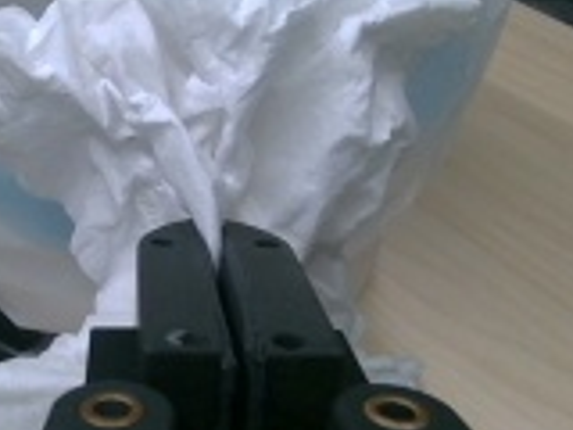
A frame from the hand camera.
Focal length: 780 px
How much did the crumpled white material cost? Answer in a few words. Can't tell from the photo.
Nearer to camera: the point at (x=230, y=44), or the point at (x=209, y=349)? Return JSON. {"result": "point at (x=209, y=349)"}
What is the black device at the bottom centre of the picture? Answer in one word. Gripper
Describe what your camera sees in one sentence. A black two-fingered gripper is pinching a crumpled white sheet of soft material, with a translucent bluish item behind it and a light wood-grain surface to the right.
